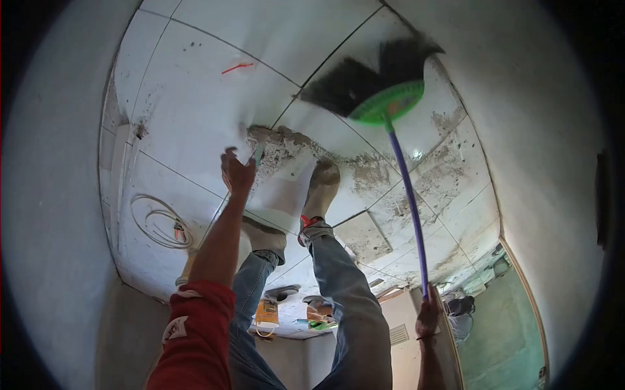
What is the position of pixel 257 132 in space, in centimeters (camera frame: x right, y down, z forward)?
(-13.7, -19.3, 53.8)

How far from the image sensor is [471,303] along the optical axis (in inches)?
63.70

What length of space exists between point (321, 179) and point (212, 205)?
46.2 cm

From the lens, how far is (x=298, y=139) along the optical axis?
607 millimetres

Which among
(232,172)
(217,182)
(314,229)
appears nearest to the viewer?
(232,172)

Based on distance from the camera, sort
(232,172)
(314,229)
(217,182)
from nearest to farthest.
1. (232,172)
2. (314,229)
3. (217,182)

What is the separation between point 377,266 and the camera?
44.71 inches

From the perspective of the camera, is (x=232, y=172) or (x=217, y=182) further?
(x=217, y=182)

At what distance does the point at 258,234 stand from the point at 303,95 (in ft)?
1.870

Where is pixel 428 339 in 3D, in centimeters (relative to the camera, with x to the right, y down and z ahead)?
(33.3, 37.7, 36.8)

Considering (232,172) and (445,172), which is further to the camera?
(445,172)

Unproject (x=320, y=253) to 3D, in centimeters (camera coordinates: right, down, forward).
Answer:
(3.9, 14.4, 52.5)

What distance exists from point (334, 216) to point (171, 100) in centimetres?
76.1

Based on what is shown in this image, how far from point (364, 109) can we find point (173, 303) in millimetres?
573

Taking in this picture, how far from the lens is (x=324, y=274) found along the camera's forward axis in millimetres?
492

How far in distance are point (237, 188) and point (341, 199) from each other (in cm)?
41.8

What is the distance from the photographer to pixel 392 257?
1074 mm

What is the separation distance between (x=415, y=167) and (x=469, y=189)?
43.9 cm

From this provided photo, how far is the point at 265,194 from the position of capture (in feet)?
2.446

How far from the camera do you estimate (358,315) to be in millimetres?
340

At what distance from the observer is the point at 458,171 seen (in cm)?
71.2

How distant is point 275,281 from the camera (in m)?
1.187
